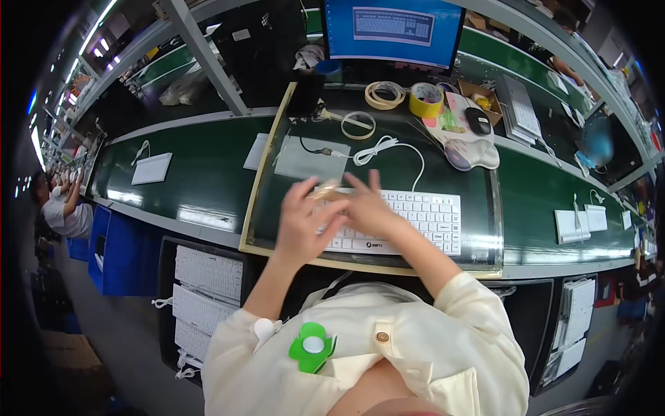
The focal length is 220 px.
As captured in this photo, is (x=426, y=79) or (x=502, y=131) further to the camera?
(x=426, y=79)

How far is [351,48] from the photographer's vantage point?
548 millimetres

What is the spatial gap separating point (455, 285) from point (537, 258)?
465mm

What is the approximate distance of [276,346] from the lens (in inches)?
8.70

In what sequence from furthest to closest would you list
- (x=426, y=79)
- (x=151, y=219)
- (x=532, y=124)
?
(x=426, y=79) → (x=151, y=219) → (x=532, y=124)

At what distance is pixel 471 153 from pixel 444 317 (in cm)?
38.0

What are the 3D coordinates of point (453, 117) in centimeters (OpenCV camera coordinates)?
(29.2, -25.1, 48.0)

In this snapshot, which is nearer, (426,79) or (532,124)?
(532,124)

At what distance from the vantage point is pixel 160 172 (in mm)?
608

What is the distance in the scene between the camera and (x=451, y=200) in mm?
402

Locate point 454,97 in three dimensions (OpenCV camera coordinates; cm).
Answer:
(32.4, -33.0, 50.1)

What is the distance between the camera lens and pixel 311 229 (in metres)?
0.30

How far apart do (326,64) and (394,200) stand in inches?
18.40

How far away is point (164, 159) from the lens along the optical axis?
628 mm

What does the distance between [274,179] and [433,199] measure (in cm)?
36.9

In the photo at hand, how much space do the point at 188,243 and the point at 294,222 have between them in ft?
1.74

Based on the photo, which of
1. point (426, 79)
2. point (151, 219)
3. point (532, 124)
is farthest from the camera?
point (426, 79)

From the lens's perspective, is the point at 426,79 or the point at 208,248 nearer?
the point at 208,248

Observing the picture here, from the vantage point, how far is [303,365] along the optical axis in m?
0.18

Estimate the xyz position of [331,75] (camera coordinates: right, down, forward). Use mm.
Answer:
(-35, -405, 547)

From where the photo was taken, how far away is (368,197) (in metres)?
0.36

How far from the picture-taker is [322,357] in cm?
19.7

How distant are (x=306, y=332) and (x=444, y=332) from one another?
0.546ft
